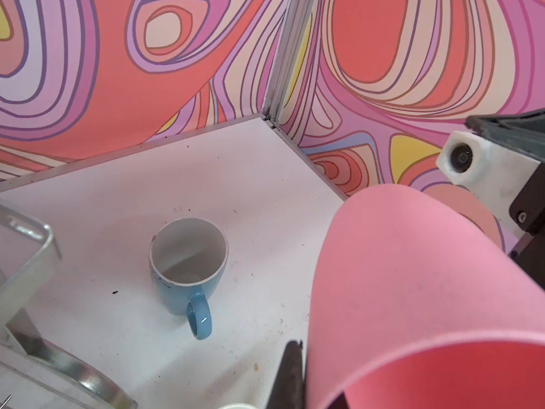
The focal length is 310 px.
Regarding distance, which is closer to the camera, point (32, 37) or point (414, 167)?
point (32, 37)

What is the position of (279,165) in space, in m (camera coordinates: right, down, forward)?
(0.019, -0.076, 0.638)

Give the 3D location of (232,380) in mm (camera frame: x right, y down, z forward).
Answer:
(-43, 192, 387)

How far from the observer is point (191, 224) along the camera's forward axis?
38.6 centimetres

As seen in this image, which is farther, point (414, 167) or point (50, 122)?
point (414, 167)

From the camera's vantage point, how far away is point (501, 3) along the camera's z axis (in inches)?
14.38

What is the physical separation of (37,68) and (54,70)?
19 millimetres

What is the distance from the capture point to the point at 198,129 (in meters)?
0.667

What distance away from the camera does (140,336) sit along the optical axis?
395mm

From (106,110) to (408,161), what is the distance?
0.519 m

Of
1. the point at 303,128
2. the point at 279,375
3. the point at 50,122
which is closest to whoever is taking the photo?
the point at 279,375

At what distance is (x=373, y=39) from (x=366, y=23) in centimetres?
2.9

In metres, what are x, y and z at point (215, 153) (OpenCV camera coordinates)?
(-0.106, -0.093, 0.613)

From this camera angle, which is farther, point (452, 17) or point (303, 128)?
point (303, 128)

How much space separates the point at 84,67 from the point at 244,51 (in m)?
0.279

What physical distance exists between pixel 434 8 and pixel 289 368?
522 millimetres

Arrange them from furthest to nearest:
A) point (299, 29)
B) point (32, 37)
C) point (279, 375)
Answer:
point (299, 29) > point (32, 37) > point (279, 375)

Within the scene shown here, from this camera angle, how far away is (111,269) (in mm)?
434

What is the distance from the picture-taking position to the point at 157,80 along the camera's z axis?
21.35 inches

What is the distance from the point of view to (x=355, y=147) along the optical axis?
63.2 cm

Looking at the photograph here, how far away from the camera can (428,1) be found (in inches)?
16.89

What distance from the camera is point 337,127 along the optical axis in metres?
0.649

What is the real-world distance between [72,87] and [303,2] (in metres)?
0.418
